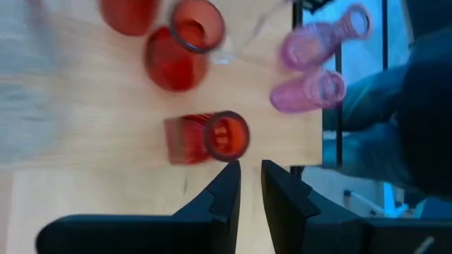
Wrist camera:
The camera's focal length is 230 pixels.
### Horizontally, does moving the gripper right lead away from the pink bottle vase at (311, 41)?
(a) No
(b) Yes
(a)

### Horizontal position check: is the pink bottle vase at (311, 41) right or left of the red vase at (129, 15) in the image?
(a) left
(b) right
(b)

